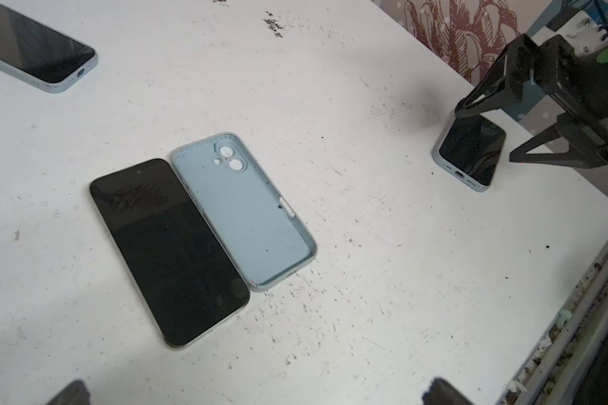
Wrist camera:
For 'the gripper does not have the black phone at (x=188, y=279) on its ___ side' to be accurate in the camera view, which word goes in the blank, left or right?
1) right 2) left
1) right
Would the black phone be left of centre in a horizontally flipped copy of this image?
1) no 2) yes
1) no
